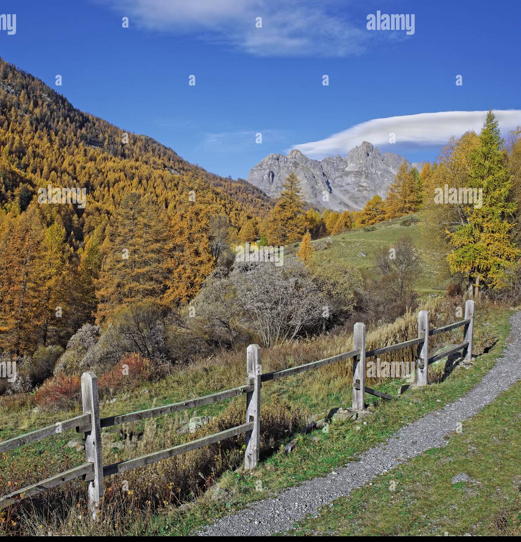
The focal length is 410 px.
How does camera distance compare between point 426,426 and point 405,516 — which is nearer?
point 405,516

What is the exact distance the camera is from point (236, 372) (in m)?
13.0

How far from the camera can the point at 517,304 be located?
71.8ft

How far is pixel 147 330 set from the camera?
66.0ft

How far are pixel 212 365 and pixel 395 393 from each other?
7.11 metres

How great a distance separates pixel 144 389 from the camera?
13364mm

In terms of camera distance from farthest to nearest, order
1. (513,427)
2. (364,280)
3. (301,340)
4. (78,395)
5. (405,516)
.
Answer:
(364,280)
(301,340)
(78,395)
(513,427)
(405,516)

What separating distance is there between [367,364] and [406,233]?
135ft

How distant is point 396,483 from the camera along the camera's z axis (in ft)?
16.6

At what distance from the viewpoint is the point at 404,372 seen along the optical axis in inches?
424

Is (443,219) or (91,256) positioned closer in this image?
(443,219)

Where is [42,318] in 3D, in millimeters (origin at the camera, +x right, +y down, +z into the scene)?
(-19728, 4265, 36621)

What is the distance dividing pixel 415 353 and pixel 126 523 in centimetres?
938

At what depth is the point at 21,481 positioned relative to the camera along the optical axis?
5780 millimetres

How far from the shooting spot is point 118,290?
34388mm

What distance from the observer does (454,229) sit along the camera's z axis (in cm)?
2680

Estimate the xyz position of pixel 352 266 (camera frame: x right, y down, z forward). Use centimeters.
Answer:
(563, -30, 2504)

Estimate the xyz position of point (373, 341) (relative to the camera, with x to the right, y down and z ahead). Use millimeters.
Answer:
(3380, 2115, 12208)

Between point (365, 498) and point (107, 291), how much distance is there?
33.2 m

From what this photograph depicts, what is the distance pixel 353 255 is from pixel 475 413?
1540 inches

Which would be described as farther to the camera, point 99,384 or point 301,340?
point 301,340

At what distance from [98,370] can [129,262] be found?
1724 centimetres

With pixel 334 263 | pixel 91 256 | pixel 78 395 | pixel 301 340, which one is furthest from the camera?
pixel 91 256
